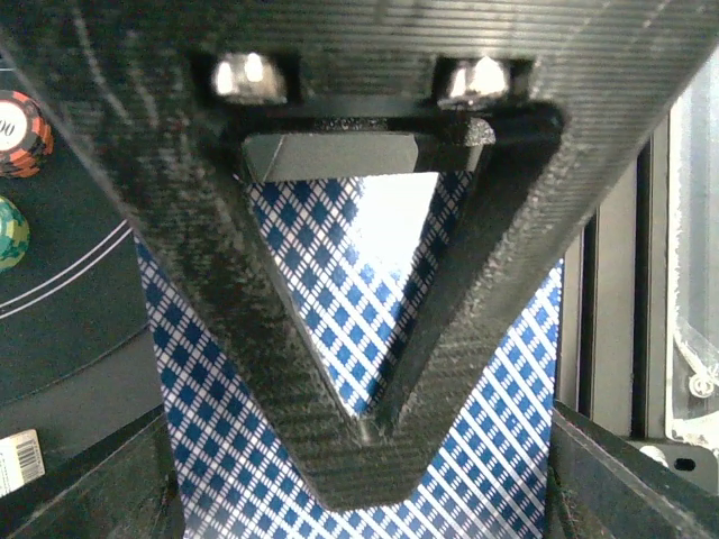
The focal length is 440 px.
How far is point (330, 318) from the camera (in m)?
0.068
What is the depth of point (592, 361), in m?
0.235
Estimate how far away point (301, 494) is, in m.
0.075
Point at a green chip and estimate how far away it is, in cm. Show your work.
Location: (14, 225)
Edges: (14, 206), (14, 265)
Size in pixels = 265 − 206 = 59 px
True size ≈ 3.2 cm
Distance from the camera = focal length × true size / size in pixels = 440 × 3.2 / 59 = 23.9 cm
